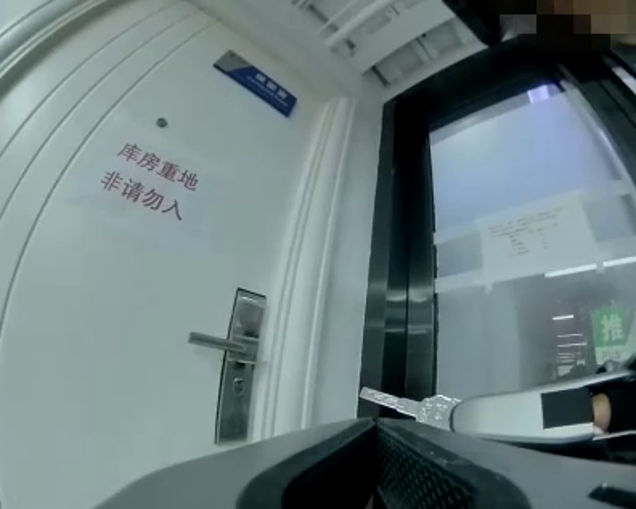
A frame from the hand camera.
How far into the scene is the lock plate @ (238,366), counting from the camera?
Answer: 0.476 m.
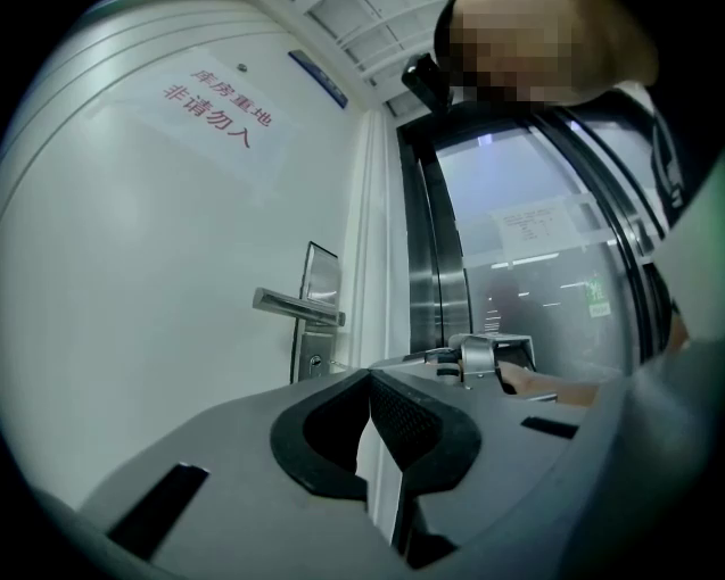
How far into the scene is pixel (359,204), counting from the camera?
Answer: 0.393 m.
